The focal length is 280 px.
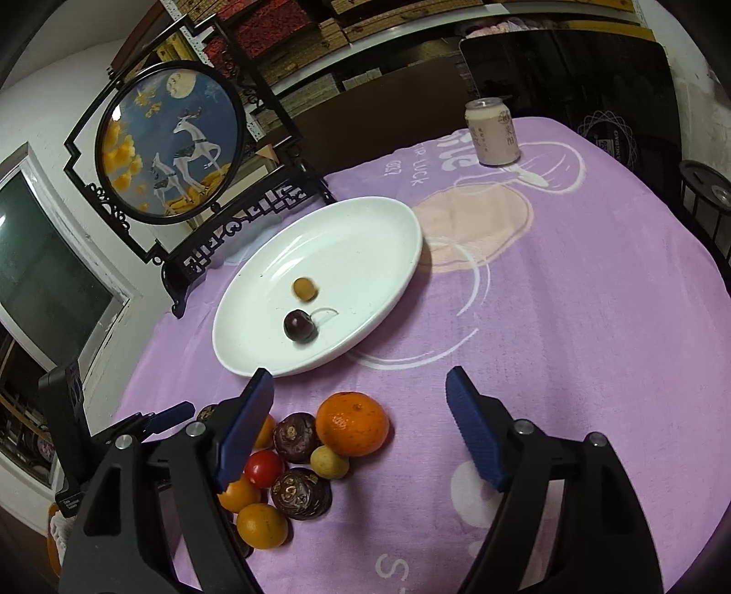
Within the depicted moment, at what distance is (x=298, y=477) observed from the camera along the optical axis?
0.514ft

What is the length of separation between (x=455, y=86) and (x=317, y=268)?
0.92 meters

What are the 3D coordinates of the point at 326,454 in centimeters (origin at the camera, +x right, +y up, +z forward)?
(-2.2, -10.0, 15.8)

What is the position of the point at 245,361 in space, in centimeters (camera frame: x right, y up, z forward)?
(-11.8, -6.4, 26.3)

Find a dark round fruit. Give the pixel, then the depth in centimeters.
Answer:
[299, 324], 24.2 centimeters

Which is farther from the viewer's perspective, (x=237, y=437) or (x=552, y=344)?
(x=552, y=344)

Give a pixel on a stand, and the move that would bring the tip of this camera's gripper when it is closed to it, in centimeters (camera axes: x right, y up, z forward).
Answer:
[171, 141], offset (-33.3, 30.8, 21.9)

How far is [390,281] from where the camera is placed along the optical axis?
263mm

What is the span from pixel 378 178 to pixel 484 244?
278 millimetres

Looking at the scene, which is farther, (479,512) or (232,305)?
(232,305)

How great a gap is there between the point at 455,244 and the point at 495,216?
0.06 metres

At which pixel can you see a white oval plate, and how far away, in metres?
(375, 238), 0.320 metres

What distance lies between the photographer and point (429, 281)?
248 millimetres

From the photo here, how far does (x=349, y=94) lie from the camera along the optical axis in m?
0.87

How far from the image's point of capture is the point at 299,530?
0.468 feet

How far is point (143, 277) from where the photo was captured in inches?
43.52

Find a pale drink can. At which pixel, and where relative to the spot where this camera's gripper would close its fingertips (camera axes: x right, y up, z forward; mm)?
[492,133], offset (169, 251, 162)

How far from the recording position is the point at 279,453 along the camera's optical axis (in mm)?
178

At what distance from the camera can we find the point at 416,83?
0.78 metres

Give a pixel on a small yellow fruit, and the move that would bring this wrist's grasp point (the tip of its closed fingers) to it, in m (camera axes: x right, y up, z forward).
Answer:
[328,462], offset (-0.022, -0.067, 0.027)

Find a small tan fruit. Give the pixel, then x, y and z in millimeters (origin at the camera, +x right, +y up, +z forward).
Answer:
(304, 289), at (-60, 9, 293)

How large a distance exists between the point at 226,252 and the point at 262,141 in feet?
2.69
